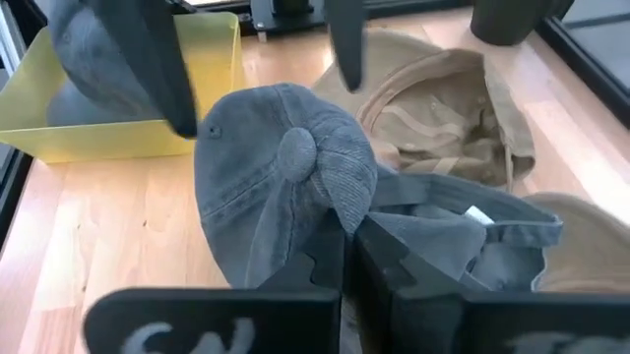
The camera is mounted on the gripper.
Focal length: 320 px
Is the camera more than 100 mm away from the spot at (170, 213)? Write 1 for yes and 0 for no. 1
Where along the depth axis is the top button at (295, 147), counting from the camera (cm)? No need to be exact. Roughly 11 cm.
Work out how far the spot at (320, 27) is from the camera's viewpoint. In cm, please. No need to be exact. 51 cm or so.
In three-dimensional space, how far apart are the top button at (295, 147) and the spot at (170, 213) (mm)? About 286 mm apart.
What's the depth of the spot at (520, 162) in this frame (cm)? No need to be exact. Maybe 32 cm.
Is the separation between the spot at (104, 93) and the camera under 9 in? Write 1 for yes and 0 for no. 0
